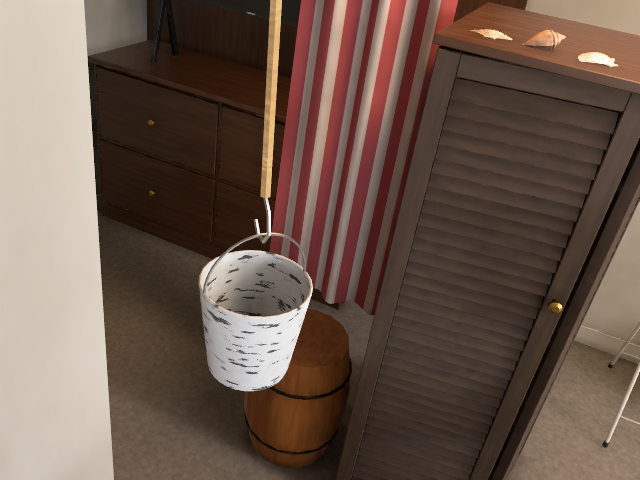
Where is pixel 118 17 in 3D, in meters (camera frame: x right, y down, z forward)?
(-0.911, -1.006, 2.756)

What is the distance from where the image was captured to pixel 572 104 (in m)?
1.148

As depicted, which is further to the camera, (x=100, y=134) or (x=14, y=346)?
(x=100, y=134)

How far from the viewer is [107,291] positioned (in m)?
2.554

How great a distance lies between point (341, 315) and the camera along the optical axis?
263.4 centimetres

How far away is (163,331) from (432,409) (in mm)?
1214

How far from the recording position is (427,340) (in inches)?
58.59

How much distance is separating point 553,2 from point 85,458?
2.162m

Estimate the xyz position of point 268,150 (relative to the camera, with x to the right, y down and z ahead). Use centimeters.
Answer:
(-6.1, -10.6, 72.6)

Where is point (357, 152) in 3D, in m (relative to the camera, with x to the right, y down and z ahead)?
(0.101, -0.235, 1.637)

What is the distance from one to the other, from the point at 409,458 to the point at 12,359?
139.7 centimetres

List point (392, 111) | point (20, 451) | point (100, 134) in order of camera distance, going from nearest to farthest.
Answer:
point (20, 451), point (392, 111), point (100, 134)

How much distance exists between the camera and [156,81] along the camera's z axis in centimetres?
250.7

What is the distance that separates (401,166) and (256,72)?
4.416 feet

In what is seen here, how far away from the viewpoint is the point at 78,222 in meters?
0.517

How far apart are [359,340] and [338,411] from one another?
67.9 centimetres

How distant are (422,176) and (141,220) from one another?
6.509 ft

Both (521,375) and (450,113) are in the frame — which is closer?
(450,113)

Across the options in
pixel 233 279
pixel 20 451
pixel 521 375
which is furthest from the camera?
pixel 521 375

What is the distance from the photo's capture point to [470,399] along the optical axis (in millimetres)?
1535

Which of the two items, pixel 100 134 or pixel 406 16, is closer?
pixel 406 16

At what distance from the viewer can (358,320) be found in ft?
8.601

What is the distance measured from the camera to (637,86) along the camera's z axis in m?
1.035
